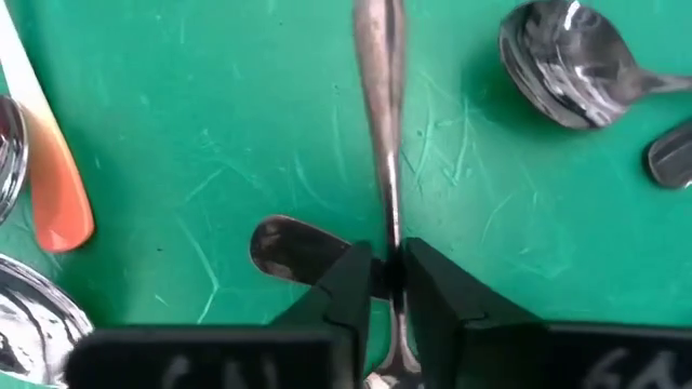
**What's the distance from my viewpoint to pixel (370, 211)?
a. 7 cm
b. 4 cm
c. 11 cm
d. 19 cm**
c

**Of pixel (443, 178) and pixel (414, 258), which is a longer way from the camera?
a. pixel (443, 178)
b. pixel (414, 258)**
a

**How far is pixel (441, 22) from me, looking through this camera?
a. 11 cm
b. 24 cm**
a

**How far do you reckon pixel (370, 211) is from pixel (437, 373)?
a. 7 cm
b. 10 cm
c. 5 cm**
c

